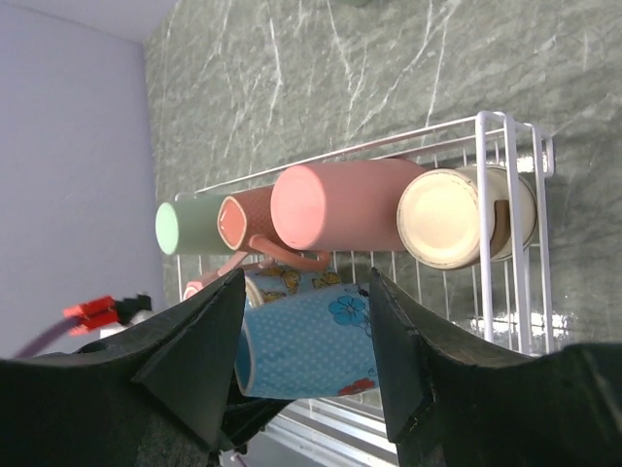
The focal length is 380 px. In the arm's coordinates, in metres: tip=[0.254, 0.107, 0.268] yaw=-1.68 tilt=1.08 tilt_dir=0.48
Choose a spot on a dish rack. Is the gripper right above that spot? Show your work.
Dish rack: at (500, 301)
Spot straight below the gripper: (458, 254)
Offset right in the picture ≈ -0.024 m (as if seen from straight overhead; perspective puts the point's pixel right of the landing spot)
Offset up in the picture ≈ -0.055 m
Picture right, in the arm's axes = (cos(yaw), sin(yaw)) = (cos(-1.68), sin(-1.68)) = (-0.109, -0.994)
Picture up, in the arm's axes = (-sin(yaw), cos(yaw)) = (0.994, -0.109)
Move = offset right · picture right + offset up · picture up = -0.024 · (-0.109, -0.994) + (-0.055) · (0.994, -0.109) = (-0.052, 0.030) m
Target = tip + move = (0.254, 0.107) + (-0.052, 0.030) = (0.202, 0.137) m
Distance to move = √((-0.052)² + 0.030²) = 0.060 m
Lined up (within 0.02 m)? 0.060 ≥ 0.02, so no
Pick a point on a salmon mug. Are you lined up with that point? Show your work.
Salmon mug: at (247, 231)
Spot straight below the gripper: (458, 254)
Offset right in the picture ≈ -0.205 m
Offset up in the picture ≈ 0.007 m
Picture right, in the arm's axes = (cos(yaw), sin(yaw)) = (cos(-1.68), sin(-1.68)) = (-0.109, -0.994)
Picture up, in the arm's axes = (-sin(yaw), cos(yaw)) = (0.994, -0.109)
Move = offset right · picture right + offset up · picture up = -0.205 · (-0.109, -0.994) + 0.007 · (0.994, -0.109) = (0.029, 0.203) m
Target = tip + move = (0.254, 0.107) + (0.029, 0.203) = (0.283, 0.310) m
Distance to move = √(0.029² + 0.203²) = 0.205 m
Lined up (within 0.02 m)? 0.205 ≥ 0.02, so no
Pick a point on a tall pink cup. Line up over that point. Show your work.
Tall pink cup: at (335, 206)
Spot straight below the gripper: (458, 254)
Offset right in the picture ≈ -0.070 m
Offset up in the picture ≈ 0.030 m
Picture right, in the arm's axes = (cos(yaw), sin(yaw)) = (cos(-1.68), sin(-1.68)) = (-0.109, -0.994)
Picture up, in the arm's axes = (-sin(yaw), cos(yaw)) = (0.994, -0.109)
Move = offset right · picture right + offset up · picture up = -0.070 · (-0.109, -0.994) + 0.030 · (0.994, -0.109) = (0.037, 0.066) m
Target = tip + move = (0.254, 0.107) + (0.037, 0.066) = (0.291, 0.173) m
Distance to move = √(0.037² + 0.066²) = 0.076 m
Lined up to begin with (within 0.02 m)? 0.076 ≥ 0.02, so no
